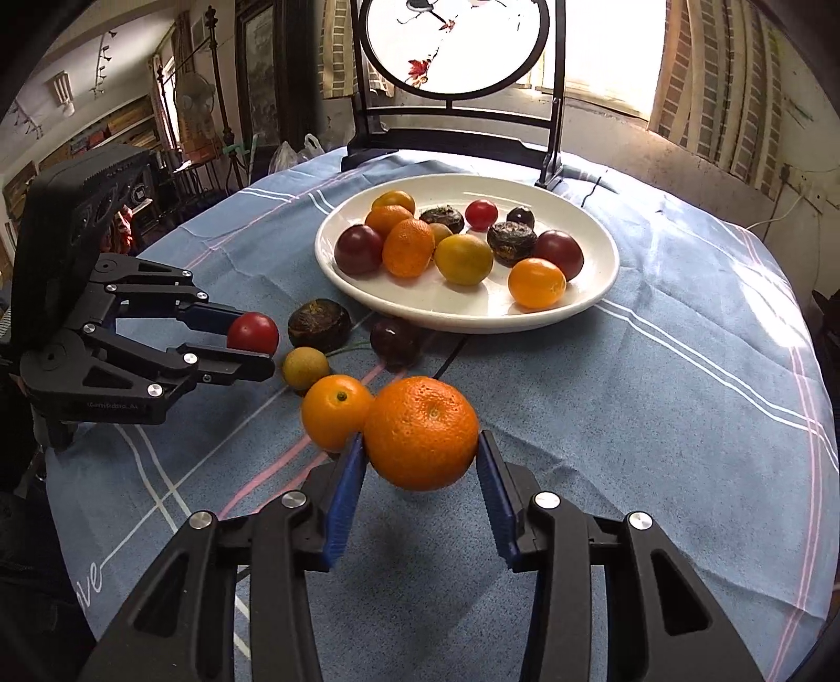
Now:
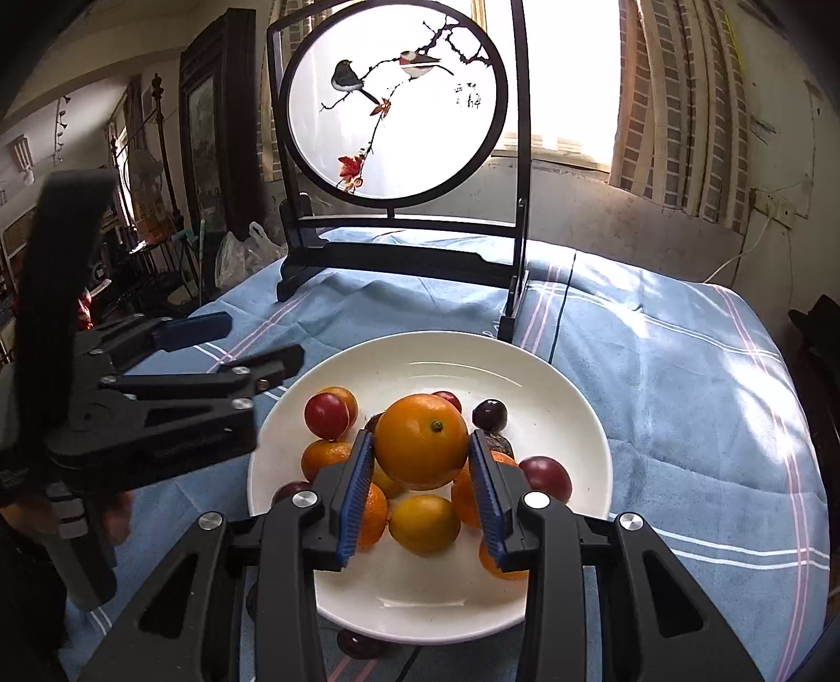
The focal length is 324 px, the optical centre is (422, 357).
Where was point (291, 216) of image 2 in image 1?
[361, 106]
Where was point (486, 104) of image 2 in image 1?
[532, 28]
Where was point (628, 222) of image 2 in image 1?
[665, 170]
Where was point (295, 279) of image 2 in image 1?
[358, 156]
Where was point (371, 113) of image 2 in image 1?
[439, 29]
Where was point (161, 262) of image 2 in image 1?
[205, 181]
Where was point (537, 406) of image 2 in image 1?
[560, 223]
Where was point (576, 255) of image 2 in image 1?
[608, 170]
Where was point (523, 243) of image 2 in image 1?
[557, 135]
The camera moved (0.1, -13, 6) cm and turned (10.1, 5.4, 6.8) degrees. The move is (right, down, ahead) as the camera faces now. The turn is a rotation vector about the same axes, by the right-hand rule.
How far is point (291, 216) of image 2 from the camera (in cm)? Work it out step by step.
Same point in image 1: (361, 106)
Lens distortion: too large to triangulate
Depth by eye ≈ 43.7 cm
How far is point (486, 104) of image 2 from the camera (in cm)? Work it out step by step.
Same point in image 1: (532, 28)
Lens distortion: too large to triangulate
Depth by eye ≈ 26.9 cm
